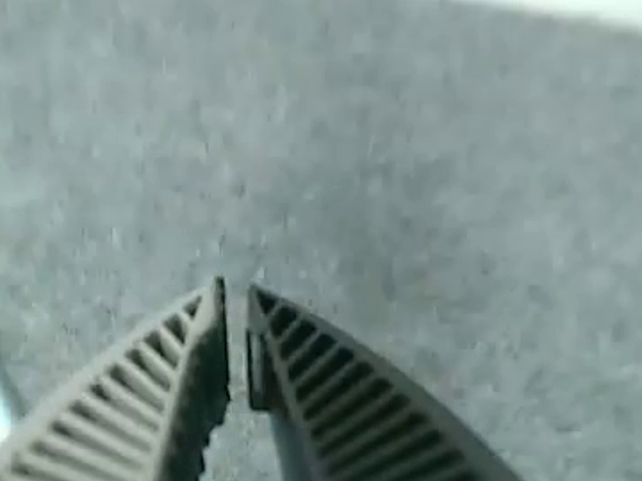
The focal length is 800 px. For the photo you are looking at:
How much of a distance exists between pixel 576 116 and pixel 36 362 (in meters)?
0.224

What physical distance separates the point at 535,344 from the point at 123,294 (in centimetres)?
14.9

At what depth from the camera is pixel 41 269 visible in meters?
0.277

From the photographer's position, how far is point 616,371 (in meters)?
0.300

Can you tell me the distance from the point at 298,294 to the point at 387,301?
3.3cm

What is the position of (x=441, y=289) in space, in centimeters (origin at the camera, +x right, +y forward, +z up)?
(4.4, 29.8, -1.8)

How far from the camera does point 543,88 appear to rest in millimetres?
326

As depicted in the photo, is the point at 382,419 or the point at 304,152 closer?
the point at 382,419

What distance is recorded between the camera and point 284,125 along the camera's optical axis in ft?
0.999

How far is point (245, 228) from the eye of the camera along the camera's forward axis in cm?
29.2

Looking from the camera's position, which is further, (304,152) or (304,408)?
(304,152)

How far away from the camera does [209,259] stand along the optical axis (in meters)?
0.287

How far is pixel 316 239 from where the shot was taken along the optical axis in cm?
29.5

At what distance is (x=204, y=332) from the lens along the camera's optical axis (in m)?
0.118

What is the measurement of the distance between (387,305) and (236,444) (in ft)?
0.236

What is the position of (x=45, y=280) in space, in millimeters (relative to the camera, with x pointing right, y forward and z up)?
(-94, 277, -14)

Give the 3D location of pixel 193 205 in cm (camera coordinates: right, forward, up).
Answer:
(-4.6, 29.1, 1.3)

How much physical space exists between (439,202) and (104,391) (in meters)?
0.218

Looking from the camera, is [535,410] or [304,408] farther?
[535,410]

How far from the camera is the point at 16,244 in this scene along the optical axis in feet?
0.913

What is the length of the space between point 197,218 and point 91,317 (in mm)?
50
